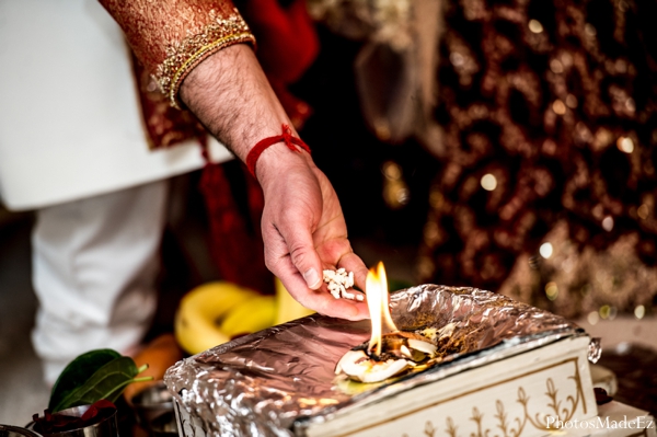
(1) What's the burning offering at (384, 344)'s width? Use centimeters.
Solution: 10.7 cm
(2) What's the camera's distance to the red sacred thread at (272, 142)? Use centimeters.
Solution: 113.8 cm
